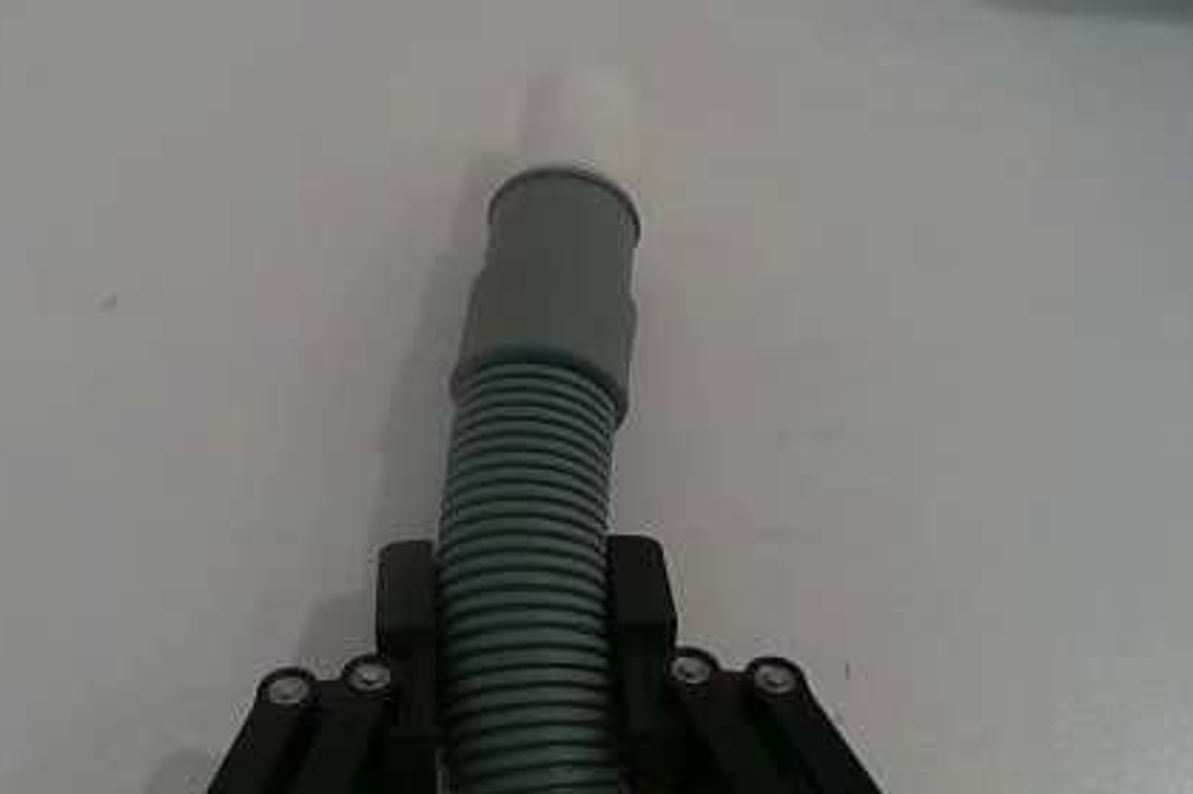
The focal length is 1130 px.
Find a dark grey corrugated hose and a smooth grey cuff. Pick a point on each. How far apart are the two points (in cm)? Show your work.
Dark grey corrugated hose: at (528, 513), depth ≈ 14.7 cm
Smooth grey cuff: at (553, 297), depth ≈ 15.9 cm
Difference across the image ≈ 3.0 cm
Depth difference = 15.9 − 14.7 = 1.2 cm
Straight-line distance = √(difference across the image² + depth difference²) = √(3.0² + 1.2²) = 3.2 cm
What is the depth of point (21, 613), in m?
0.15
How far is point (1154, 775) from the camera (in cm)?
13.8
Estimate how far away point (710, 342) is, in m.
0.17
